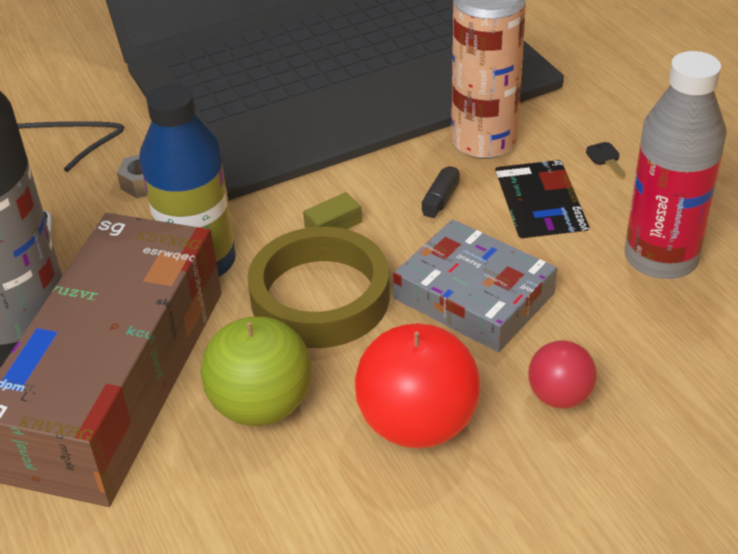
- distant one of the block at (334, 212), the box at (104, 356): block
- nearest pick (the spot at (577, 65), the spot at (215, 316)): spot at (215, 316)
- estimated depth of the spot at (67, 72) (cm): 104.8
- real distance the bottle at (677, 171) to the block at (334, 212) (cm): 24.9
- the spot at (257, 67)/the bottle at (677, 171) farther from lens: spot at (257, 67)
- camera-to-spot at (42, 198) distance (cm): 91.8
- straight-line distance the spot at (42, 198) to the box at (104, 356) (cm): 25.7
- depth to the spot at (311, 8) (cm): 109.0
